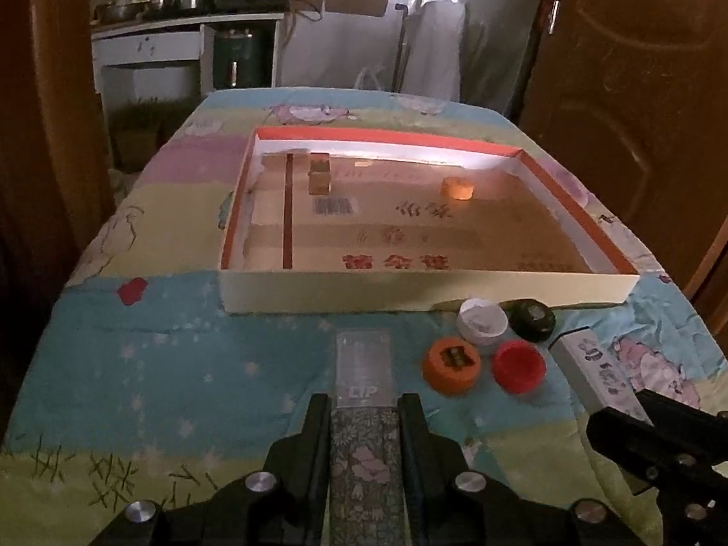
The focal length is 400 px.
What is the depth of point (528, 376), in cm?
20.5
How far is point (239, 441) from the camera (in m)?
0.168
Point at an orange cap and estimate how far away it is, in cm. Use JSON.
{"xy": [452, 363], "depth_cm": 20.4}
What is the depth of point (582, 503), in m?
0.064
